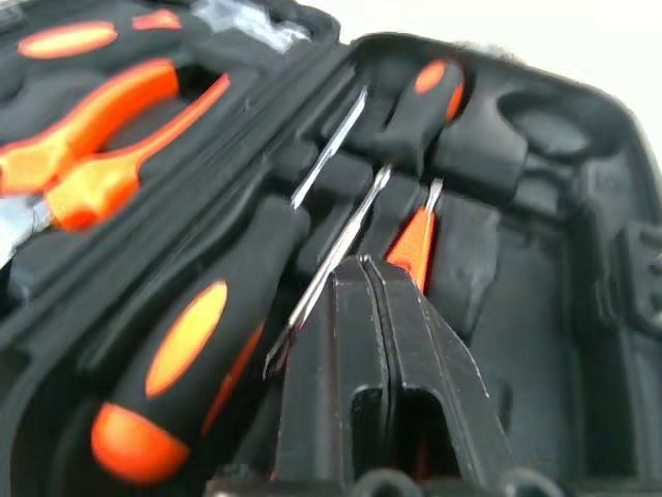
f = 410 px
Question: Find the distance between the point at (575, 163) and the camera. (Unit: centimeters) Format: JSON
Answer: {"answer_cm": 17.9}

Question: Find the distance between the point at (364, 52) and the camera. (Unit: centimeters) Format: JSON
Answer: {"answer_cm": 20.4}

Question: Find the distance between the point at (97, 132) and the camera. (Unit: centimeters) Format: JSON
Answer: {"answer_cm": 15.2}

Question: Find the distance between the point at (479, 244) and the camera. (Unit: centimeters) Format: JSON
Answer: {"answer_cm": 13.5}

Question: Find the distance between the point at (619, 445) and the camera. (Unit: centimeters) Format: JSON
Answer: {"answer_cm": 10.5}

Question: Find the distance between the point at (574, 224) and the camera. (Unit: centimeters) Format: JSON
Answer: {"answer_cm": 15.9}

